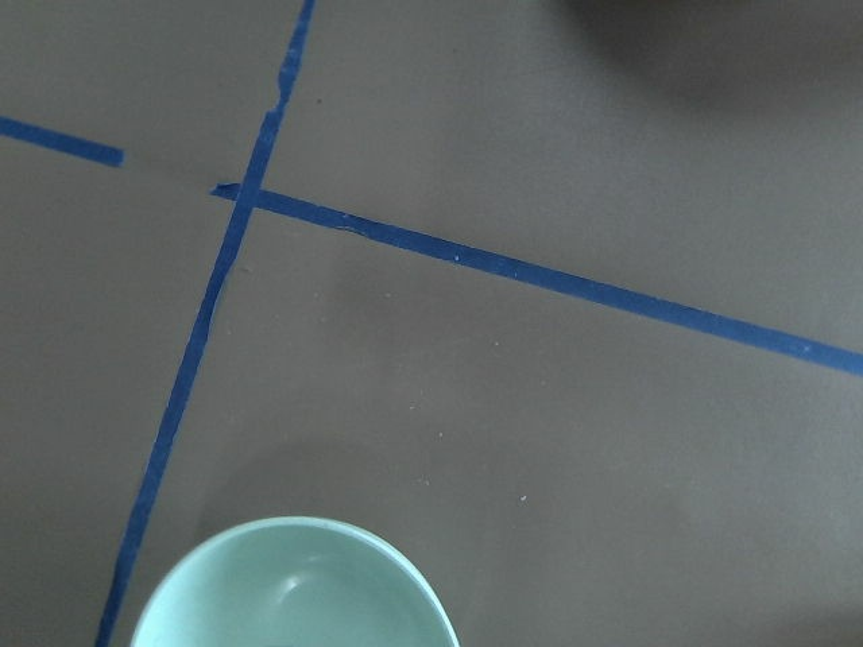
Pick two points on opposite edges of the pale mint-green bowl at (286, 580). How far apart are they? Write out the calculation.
Physical size ~ 10.9 cm
Edge pixels: (162, 582), (426, 582)
Size in the image = 426 - 162 = 264 px
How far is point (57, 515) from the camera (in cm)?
31.3
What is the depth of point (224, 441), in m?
0.31
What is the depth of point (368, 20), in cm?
32.7
